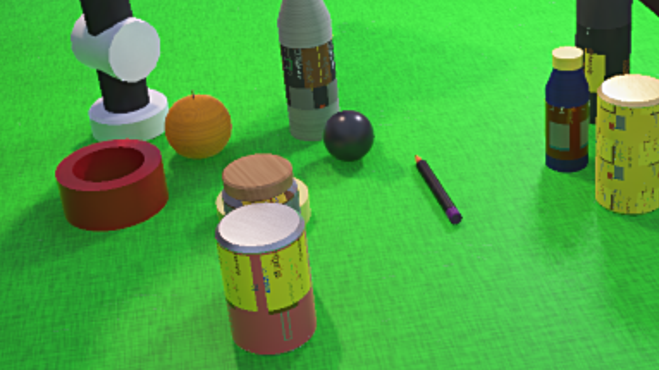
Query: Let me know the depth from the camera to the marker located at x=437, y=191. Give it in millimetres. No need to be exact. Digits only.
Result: 1111
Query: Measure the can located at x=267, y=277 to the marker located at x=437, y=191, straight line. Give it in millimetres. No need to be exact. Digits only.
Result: 284
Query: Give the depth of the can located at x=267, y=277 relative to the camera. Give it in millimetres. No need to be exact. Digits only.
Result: 885
